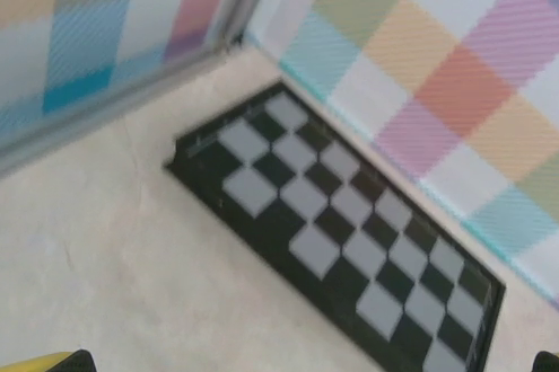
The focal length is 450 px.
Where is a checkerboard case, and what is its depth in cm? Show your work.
Pixel: (317, 212)
Edge pixels: (215, 118), (484, 364)
Span in pixels = sqrt((484 - 215)^2 + (364 - 118)^2) = 365 px
True span: about 35.0 cm
Depth = focal length * true span / span in pixels = 450 * 35.0 / 365 = 43.2 cm
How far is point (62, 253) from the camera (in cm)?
33.1
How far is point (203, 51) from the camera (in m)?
0.550
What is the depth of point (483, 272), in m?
0.499
